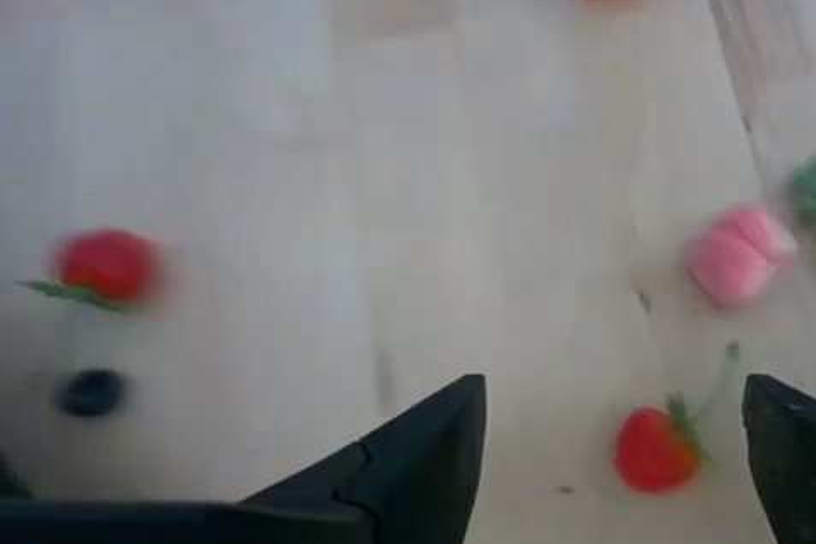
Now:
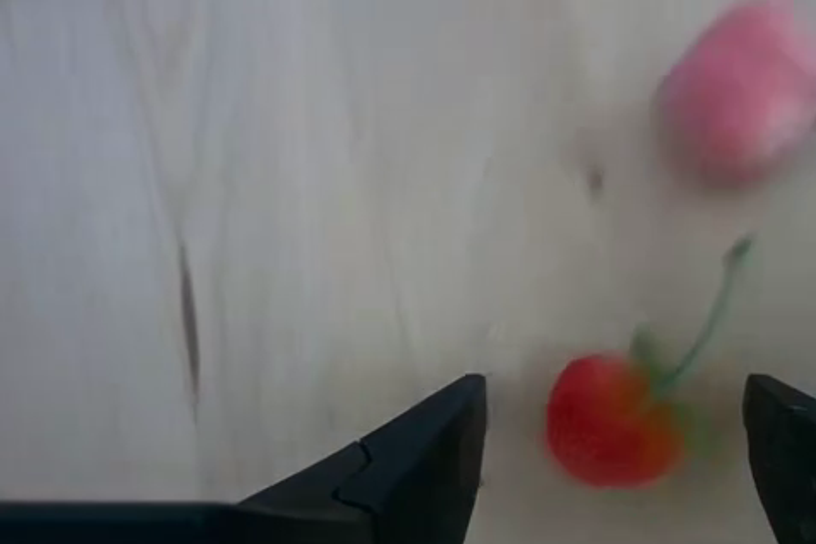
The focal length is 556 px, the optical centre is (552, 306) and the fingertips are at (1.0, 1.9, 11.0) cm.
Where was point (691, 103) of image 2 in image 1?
[705, 259]
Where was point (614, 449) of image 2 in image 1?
[660, 464]
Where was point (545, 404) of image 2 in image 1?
[615, 437]
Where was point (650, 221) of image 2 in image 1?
[679, 327]
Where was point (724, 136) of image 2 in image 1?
[725, 280]
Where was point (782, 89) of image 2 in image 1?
[760, 255]
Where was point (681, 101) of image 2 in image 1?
[699, 258]
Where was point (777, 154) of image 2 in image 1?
[757, 293]
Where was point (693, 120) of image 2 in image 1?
[706, 269]
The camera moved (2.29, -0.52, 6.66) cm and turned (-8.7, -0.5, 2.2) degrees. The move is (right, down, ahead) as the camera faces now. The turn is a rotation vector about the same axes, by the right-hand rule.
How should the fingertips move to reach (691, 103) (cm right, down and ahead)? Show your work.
Match in image 1: (705, 259)
Lens distortion: small
Corrected for the turn = (705, 259) rotated by (8.7, 0.5, -2.2) degrees = (711, 166)
Parallax in y = 166 − 103 = 63 px
Pixels from centre = 166 − 306 = -140 px
Depth = (focal length × move down − pixels from centre × move ahead) / parallax = (556 × (-0.52) − (-140) × 6.66) / 63 = (-289.12 − (-932.4)) / 63 = 643.28 / 63 = 10.2 cm
Right of the camera = (x − centre x) × depth / focal length = (691 − 552) × 10.2 / 556 = 2.5 cm
Down from the camera = (y − centre y) × depth / focal length = (103 − 306) × 10.2 / 556 = -3.7 cm
Offset = (right, down, depth) − fingertips = (2.5, -3.7, 10.2) − (1.0, 1.9, 11.0) = (1.5, -5.6, -0.8) cm
Between the fingers? no
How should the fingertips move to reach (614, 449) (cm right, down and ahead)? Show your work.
Match in image 1: (660, 464)
Lens distortion: small
Corrected for the turn = (660, 464) rotated by (8.7, 0.5, -2.2) degrees = (666, 372)
Parallax in y = 372 − 449 = -77 px
Pixels from centre = 372 − 306 = 66 px
Depth = (focal length × move down − pixels from centre × move ahead) / parallax = (556 × (-0.52) − 66 × 6.66) / (-77) = (-289.12 − 439.56) / (-77) = -728.68 / (-77) = 9.5 cm
Right of the camera = (x − centre x) × depth / focal length = (614 − 552) × 9.5 / 556 = 1.1 cm
Down from the camera = (y − centre y) × depth / focal length = (449 − 306) × 9.5 / 556 = 2.4 cm
Offset = (right, down, depth) − fingertips = (1.1, 2.4, 9.5) − (1.0, 1.9, 11.0) = (0.1, 0.5, -1.5) cm
Between the fingers? yes
